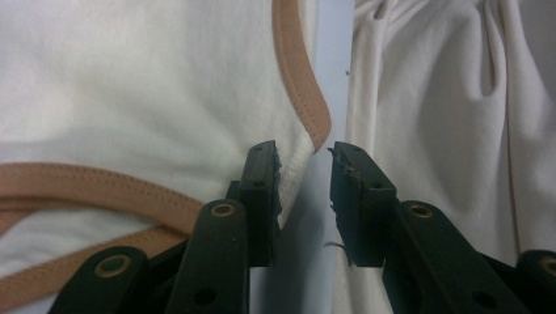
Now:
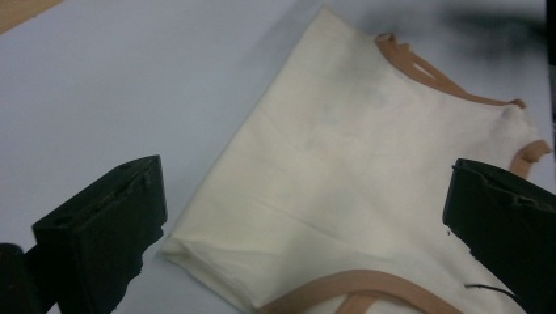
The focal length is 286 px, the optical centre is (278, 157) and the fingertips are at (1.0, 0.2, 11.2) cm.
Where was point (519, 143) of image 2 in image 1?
out of view
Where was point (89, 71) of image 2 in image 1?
out of view
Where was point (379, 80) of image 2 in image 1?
out of view
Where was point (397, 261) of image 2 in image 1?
[69, 139]
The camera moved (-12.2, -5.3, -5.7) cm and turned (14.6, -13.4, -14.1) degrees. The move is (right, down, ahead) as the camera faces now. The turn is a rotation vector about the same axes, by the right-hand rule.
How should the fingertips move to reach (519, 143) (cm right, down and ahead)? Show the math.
Same point in image 1: out of view, so can't triangulate
Estimated depth ≈ 23.8 cm
Right of the camera ≈ 20.4 cm
Down from the camera ≈ -1.2 cm
Offset = (right, down, depth) − fingertips = (20.4, -1.2, 23.8) − (1.0, 0.2, 11.2) = (19.4, -1.4, 12.6) cm
Between the fingers? no
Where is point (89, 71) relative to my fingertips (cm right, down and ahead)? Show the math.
Same point in image 1: out of view, so can't triangulate
Estimated depth ≈ 25.1 cm
Right of the camera ≈ -16.7 cm
Down from the camera ≈ -7.7 cm
Offset = (right, down, depth) − fingertips = (-16.7, -7.7, 25.1) − (1.0, 0.2, 11.2) = (-17.7, -7.9, 13.9) cm
Between the fingers? no
